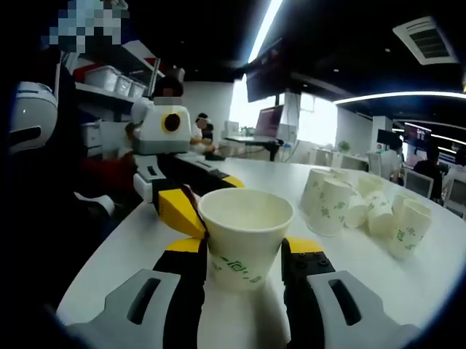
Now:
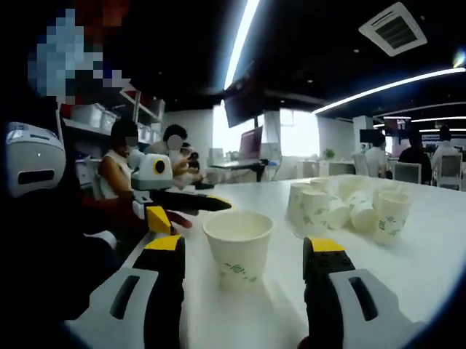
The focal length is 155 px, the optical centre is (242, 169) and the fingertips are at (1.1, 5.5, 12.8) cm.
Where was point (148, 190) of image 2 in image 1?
[154, 154]
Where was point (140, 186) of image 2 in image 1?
[144, 149]
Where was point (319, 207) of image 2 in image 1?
[340, 200]
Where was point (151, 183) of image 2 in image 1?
[159, 145]
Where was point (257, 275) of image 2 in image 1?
[261, 274]
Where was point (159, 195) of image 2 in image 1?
[168, 162]
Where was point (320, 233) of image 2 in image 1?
[335, 229]
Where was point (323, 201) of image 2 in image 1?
[345, 194]
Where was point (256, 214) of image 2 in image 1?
[271, 197]
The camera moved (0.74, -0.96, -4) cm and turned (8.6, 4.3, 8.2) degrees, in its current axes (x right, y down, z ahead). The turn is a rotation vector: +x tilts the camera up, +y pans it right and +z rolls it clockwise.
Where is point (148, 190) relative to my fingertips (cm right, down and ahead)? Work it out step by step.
Match in image 1: (154, 154)
Lens distortion: too large to triangulate
Depth ≈ 23.2 cm
Right of the camera ≈ -16.5 cm
Down from the camera ≈ 3.7 cm
From the fingertips = (right, down, depth) − fingertips = (-16.5, 3.7, 23.2) − (1.1, 5.5, 12.8) = (-17.6, -1.8, 10.4) cm
Between the fingers? no
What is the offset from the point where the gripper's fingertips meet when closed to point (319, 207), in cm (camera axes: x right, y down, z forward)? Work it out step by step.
Match in image 1: (340, 200)
Lens distortion: too large to triangulate
Depth ≈ 23.6 cm
Right of the camera ≈ 13.3 cm
Down from the camera ≈ 6.6 cm
From the fingertips = (right, down, depth) − fingertips = (13.3, 6.6, 23.6) − (1.1, 5.5, 12.8) = (12.2, 1.1, 10.8) cm
Between the fingers? no
